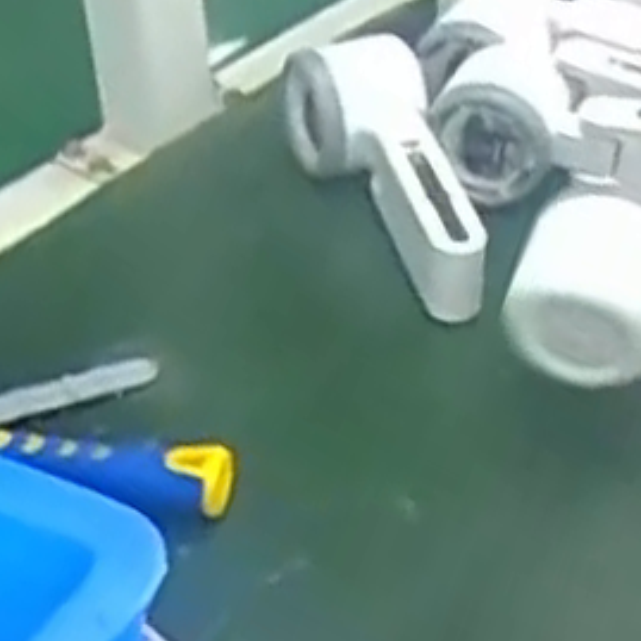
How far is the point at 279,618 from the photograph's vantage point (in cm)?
51.4

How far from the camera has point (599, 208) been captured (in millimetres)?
550

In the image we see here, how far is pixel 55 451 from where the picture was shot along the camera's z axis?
55.0cm

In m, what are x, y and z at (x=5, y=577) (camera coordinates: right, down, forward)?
(-0.088, 0.073, 0.439)

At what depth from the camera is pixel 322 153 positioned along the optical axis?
2.325ft

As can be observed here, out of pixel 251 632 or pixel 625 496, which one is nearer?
pixel 251 632

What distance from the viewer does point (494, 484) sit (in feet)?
1.894

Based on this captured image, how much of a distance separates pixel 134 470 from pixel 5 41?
877 mm

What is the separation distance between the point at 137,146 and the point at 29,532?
0.352 m

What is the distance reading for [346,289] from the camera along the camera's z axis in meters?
0.667

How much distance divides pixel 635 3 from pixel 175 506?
15.29 inches

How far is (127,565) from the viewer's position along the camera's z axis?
1.320 ft

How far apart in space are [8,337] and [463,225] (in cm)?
19.7

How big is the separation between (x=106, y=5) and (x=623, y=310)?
12.00 inches

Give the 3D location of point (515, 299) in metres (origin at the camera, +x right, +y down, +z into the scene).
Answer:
(0.069, -0.008, 0.546)

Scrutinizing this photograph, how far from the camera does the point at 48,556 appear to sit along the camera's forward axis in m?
0.421

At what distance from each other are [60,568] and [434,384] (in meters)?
0.225

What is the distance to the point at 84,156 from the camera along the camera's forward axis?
29.21 inches

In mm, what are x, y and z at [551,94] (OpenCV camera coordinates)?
(105, -103, 705)
